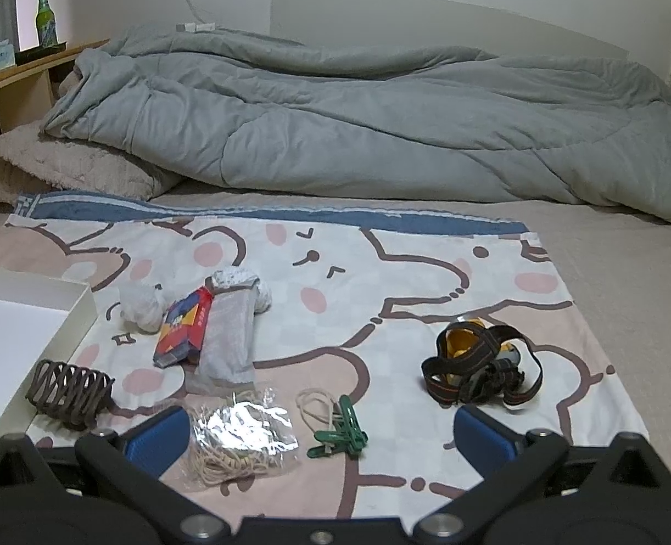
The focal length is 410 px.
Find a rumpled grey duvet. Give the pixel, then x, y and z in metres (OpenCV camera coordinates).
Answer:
(371, 112), at (0.072, -0.319, 0.773)

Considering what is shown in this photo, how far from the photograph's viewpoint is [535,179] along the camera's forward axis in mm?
749

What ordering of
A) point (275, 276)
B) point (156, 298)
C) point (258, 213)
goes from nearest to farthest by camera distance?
1. point (156, 298)
2. point (275, 276)
3. point (258, 213)

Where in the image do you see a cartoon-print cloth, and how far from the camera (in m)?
(426,277), 0.542 m

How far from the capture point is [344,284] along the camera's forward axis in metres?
0.528

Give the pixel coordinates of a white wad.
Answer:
(140,304)

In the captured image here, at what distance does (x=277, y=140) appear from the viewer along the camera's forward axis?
2.487 ft

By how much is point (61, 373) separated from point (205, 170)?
51.2cm

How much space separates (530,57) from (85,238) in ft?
3.743

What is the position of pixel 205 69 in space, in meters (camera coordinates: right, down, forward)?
(-0.291, -0.472, 0.825)

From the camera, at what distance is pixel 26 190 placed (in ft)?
2.223

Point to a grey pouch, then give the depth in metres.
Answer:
(228, 338), 0.411 metres

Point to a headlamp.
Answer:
(481, 365)

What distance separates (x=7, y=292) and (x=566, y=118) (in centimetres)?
111.9

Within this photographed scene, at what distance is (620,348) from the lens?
0.437 metres

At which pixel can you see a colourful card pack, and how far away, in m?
(182, 330), 0.416 m

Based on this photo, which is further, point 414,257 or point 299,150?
point 299,150

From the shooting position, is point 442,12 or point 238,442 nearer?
point 238,442

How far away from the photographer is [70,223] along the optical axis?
630 millimetres

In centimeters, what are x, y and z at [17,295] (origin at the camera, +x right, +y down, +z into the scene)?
(-46.5, 2.2, 46.9)

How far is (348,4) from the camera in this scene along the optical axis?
1.026 m

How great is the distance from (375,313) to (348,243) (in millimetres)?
132

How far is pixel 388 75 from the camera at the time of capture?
3.192ft
